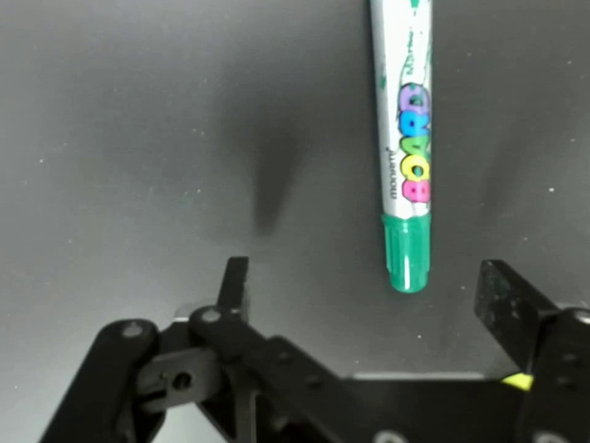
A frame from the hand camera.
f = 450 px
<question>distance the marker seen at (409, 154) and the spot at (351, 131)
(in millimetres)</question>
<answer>Roughly 25 mm</answer>
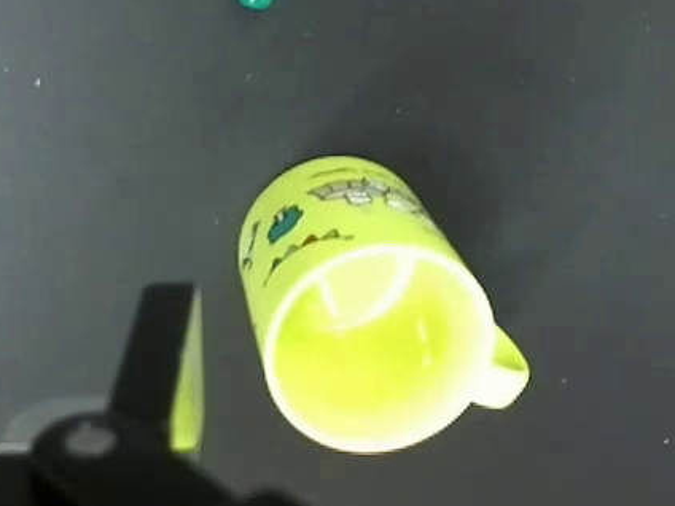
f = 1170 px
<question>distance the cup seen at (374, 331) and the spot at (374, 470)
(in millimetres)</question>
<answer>Roughly 95 mm</answer>
